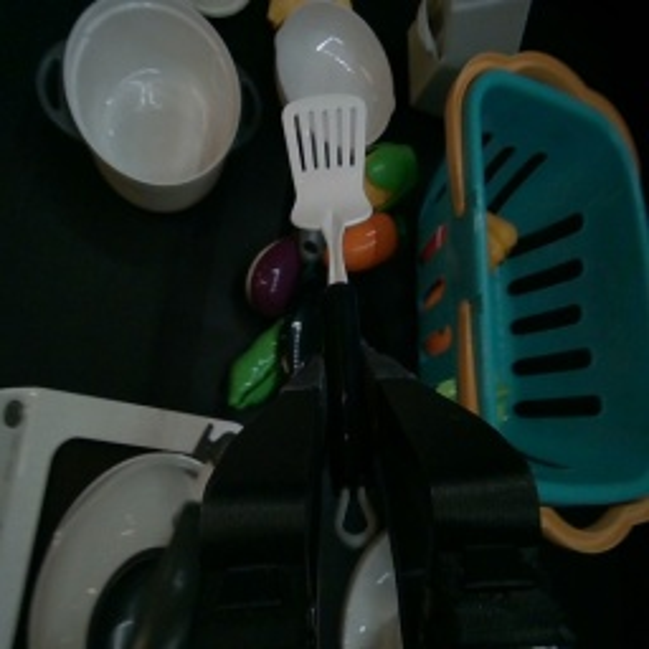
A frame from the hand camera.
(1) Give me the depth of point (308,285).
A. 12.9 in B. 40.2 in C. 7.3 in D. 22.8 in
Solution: A. 12.9 in
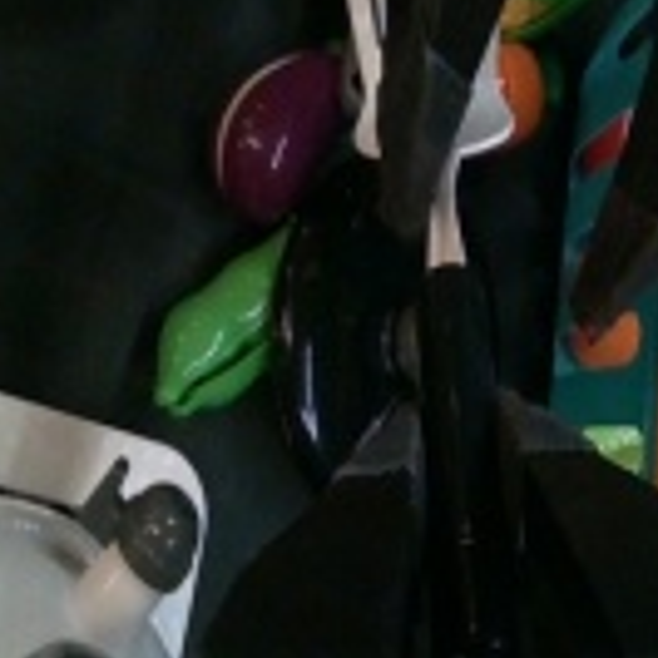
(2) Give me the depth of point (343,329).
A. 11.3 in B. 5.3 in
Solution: A. 11.3 in
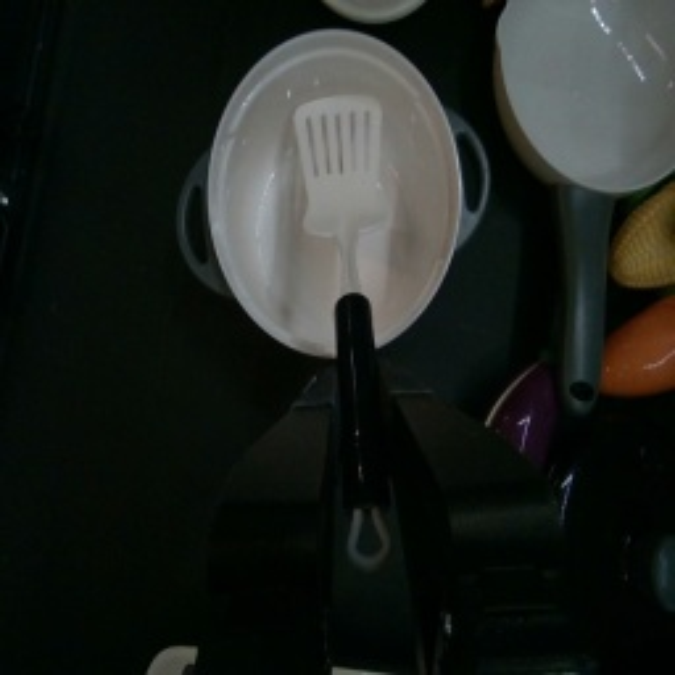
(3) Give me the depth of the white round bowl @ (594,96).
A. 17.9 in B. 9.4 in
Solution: B. 9.4 in
